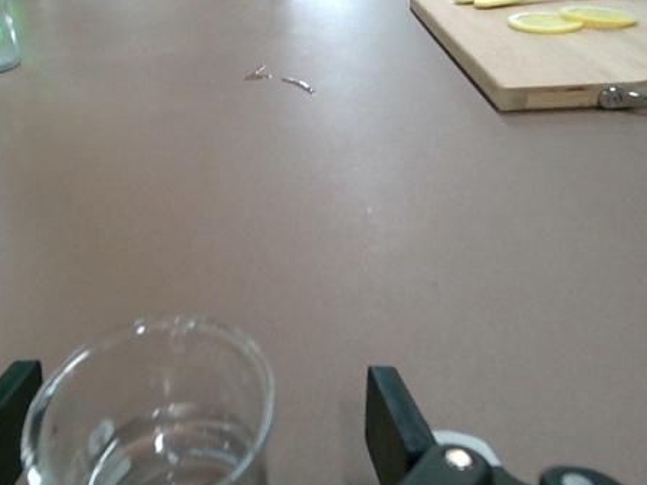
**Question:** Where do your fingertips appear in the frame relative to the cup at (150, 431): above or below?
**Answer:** Above

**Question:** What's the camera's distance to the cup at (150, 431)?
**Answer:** Approx. 16.5 cm

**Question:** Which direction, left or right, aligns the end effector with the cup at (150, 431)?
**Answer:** Left

